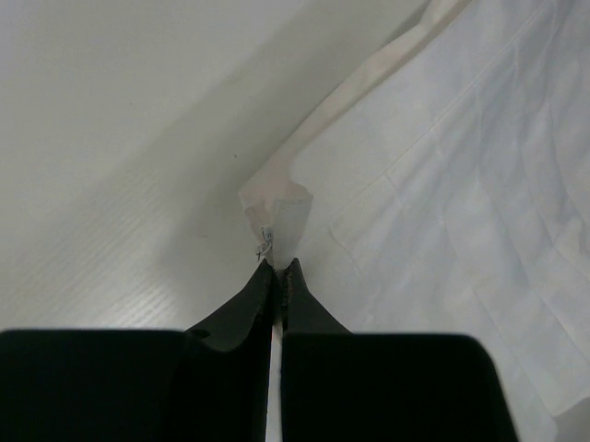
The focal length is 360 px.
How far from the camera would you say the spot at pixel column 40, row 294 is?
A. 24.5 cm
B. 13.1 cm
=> A. 24.5 cm
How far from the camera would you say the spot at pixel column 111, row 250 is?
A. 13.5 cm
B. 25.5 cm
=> B. 25.5 cm
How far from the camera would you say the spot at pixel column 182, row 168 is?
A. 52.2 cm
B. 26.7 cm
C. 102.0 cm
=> B. 26.7 cm
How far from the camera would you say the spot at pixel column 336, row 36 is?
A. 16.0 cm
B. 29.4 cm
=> B. 29.4 cm
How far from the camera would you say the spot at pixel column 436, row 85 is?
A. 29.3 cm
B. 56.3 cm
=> A. 29.3 cm
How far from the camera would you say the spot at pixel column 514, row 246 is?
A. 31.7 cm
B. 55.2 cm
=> A. 31.7 cm
